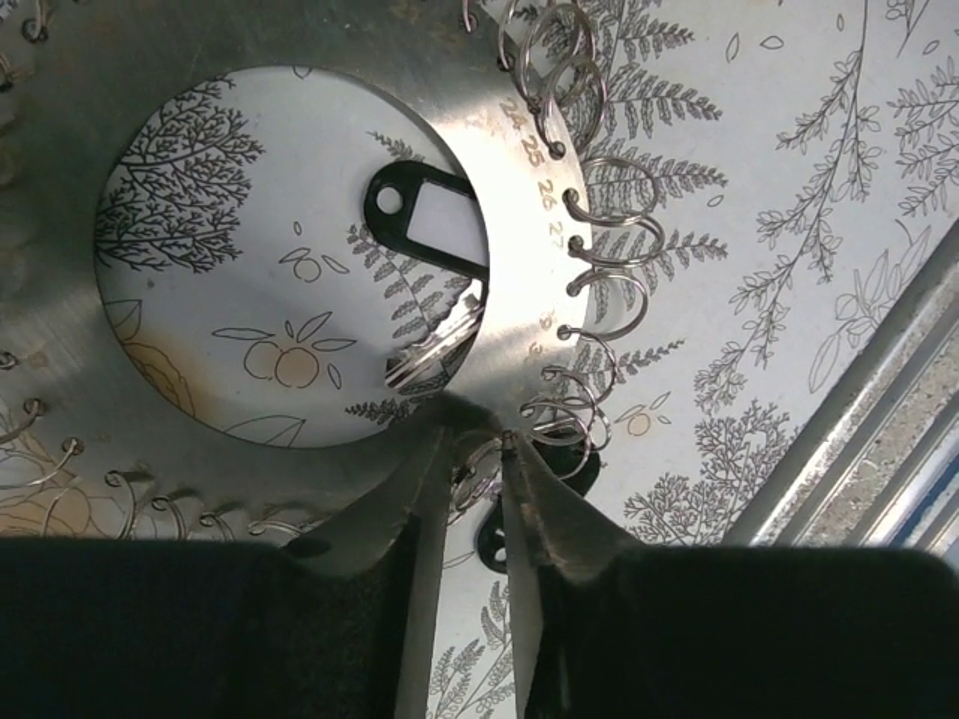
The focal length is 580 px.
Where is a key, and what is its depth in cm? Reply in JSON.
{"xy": [460, 325], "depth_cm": 15.1}
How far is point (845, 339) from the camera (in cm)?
18.9
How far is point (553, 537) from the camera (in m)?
0.08
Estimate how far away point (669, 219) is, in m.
0.16
